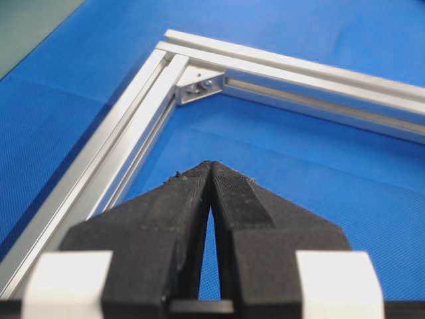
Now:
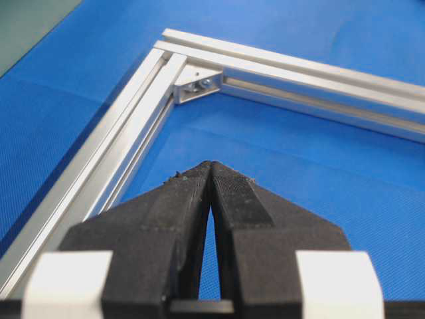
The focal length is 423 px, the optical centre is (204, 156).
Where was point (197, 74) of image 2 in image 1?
[199, 75]
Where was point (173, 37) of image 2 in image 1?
[174, 38]
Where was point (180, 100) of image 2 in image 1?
[182, 101]
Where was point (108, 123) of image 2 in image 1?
[110, 123]
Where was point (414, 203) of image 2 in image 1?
[413, 204]
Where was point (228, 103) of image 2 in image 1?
[229, 104]
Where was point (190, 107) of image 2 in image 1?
[192, 108]
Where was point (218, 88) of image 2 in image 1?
[220, 89]
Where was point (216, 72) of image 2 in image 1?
[218, 73]
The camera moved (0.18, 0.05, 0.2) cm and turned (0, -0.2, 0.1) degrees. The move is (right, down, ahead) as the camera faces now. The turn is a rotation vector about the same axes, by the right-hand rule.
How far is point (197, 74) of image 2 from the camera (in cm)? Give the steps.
In image 1: (199, 75)
Lens distortion: small
Without the rotation = (199, 75) rotated by (0, 0.2, -0.1) degrees = (200, 75)
Shift in x = 200 - 197 = 3 px, too small to triangulate
Depth by eye: about 30.8 cm
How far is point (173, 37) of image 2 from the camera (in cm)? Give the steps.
In image 1: (174, 38)
Lens distortion: small
Without the rotation = (174, 38) rotated by (0, 0.2, -0.1) degrees = (175, 38)
Shift in x = 175 - 173 = 2 px, too small to triangulate
Depth by eye: about 32.5 cm
